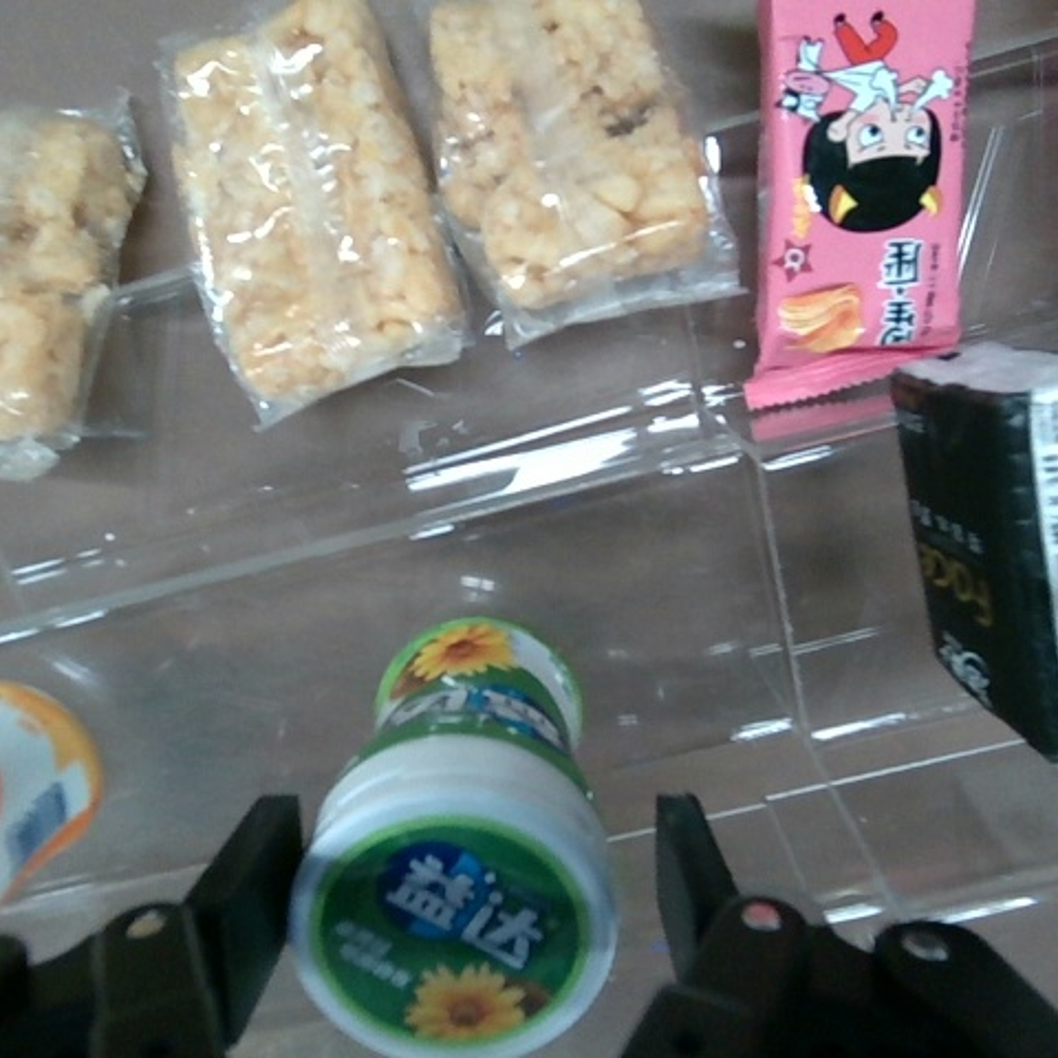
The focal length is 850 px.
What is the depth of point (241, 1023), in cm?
11.5
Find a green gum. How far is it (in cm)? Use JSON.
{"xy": [463, 871], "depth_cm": 13.4}
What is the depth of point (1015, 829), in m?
0.318
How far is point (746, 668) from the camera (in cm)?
30.3
